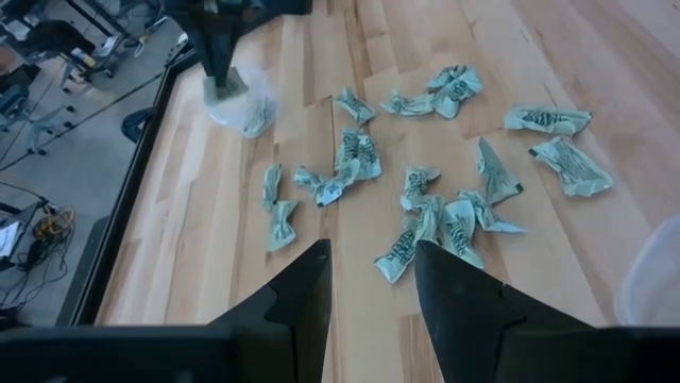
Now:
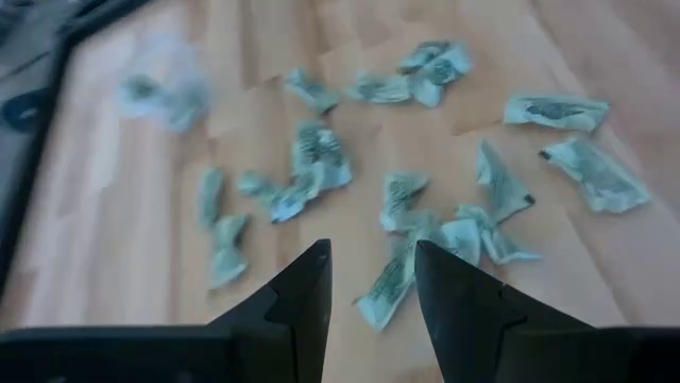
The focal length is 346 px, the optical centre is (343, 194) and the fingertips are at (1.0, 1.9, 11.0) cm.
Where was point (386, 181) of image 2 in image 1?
[407, 173]
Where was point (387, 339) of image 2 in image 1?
[397, 290]
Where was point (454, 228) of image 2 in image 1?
[455, 207]
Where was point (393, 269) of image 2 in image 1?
[406, 238]
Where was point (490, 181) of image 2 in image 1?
[484, 171]
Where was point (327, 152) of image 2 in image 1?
[363, 152]
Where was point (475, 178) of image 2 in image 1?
[476, 171]
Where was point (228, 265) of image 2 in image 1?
[282, 236]
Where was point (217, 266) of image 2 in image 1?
[273, 236]
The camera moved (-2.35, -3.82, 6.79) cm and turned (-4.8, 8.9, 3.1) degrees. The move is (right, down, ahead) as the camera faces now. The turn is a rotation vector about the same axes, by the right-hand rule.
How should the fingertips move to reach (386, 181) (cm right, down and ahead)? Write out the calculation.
Same point in image 1: (407, 173)
Lens distortion: small
Without the rotation = (407, 173) rotated by (4.8, -8.9, -3.1) degrees = (351, 142)
Parallax in y = 142 - 181 = -39 px
Pixels from centre = 142 - 194 = -52 px
Depth = (focal length * move down - pixels from centre * move ahead) / parallax = (346 * (-3.82) - (-52) * 6.79) / (-39) = (-1321.72 - (-353.08)) / (-39) = -968.64 / (-39) = 24.8 cm
Right of the camera = (x - centre x) * depth / focal length = (386 - 343) * 24.8 / 346 = 3.1 cm
Down from the camera = (y - centre y) * depth / focal length = (181 - 194) * 24.8 / 346 = -0.9 cm
Offset = (right, down, depth) - fingertips = (3.1, -0.9, 24.8) - (1.0, 1.9, 11.0) = (2.1, -2.8, 13.8) cm
Would the fingertips close on that exact spot? no
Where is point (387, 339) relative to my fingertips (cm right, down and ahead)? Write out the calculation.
Same point in image 1: (397, 290)
Lens distortion: small
Without the rotation = (397, 290) rotated by (4.8, -8.9, -3.1) degrees = (346, 257)
Parallax in y = 257 - 339 = -82 px
Pixels from centre = 257 - 194 = 63 px
Depth = (focal length * move down - pixels from centre * move ahead) / parallax = (346 * (-3.82) - 63 * 6.79) / (-82) = (-1321.72 - 427.77) / (-82) = -1749.49 / (-82) = 21.3 cm
Right of the camera = (x - centre x) * depth / focal length = (387 - 343) * 21.3 / 346 = 2.7 cm
Down from the camera = (y - centre y) * depth / focal length = (339 - 194) * 21.3 / 346 = 8.9 cm
Offset = (right, down, depth) - fingertips = (2.7, 8.9, 21.3) - (1.0, 1.9, 11.0) = (1.7, 7.0, 10.3) cm
Would the fingertips close on that exact spot? no
